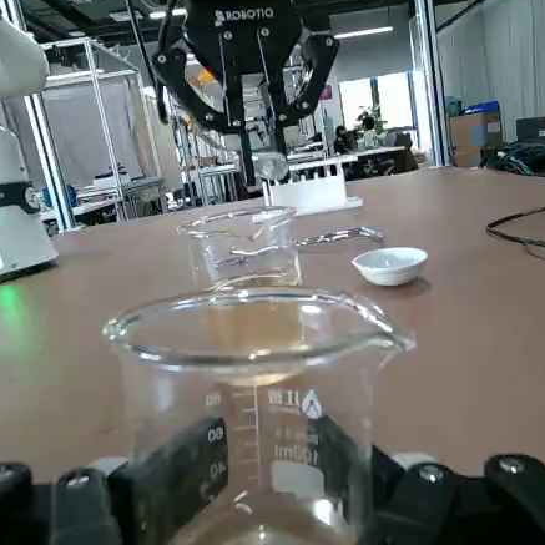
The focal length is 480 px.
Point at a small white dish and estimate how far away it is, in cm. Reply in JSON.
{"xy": [388, 267], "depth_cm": 45.2}
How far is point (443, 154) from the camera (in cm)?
145.9
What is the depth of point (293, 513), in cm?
12.8
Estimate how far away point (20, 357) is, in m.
0.415
